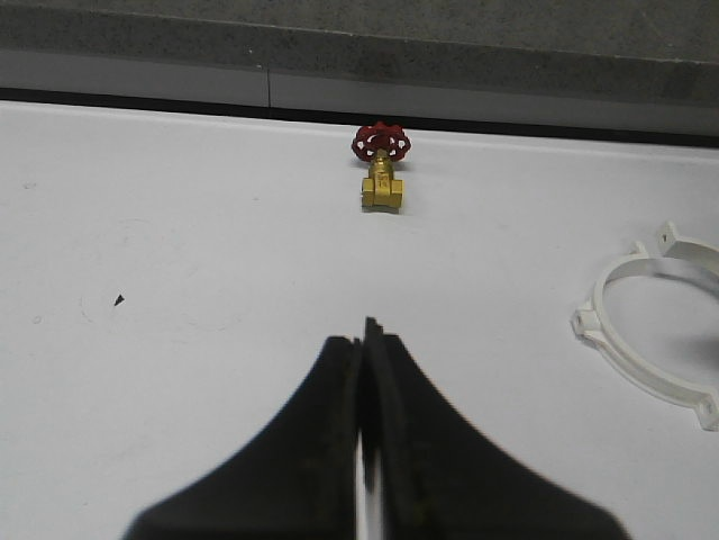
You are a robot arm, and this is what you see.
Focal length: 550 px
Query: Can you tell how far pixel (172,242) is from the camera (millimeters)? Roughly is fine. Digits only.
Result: 429
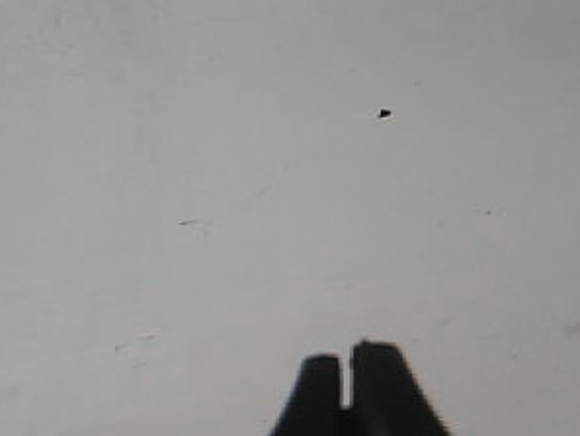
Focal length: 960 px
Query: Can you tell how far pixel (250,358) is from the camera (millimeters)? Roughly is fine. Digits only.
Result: 371
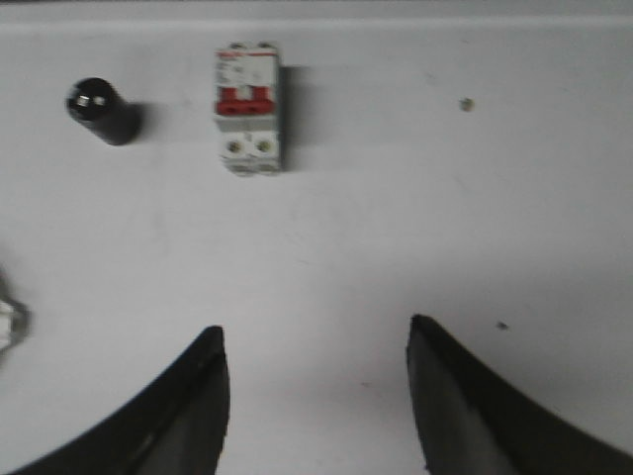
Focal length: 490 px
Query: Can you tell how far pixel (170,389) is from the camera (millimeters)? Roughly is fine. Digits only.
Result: 84
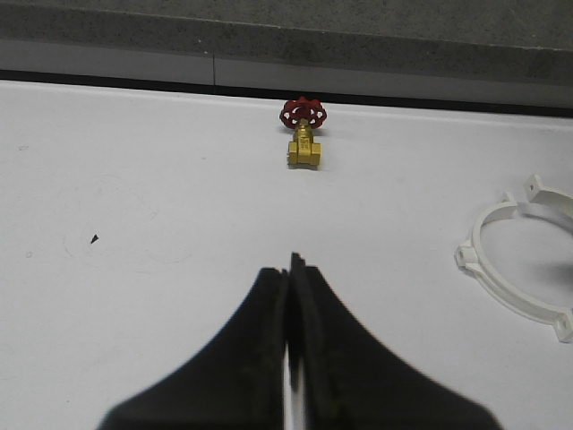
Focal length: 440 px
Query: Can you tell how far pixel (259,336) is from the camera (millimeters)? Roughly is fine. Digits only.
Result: 84
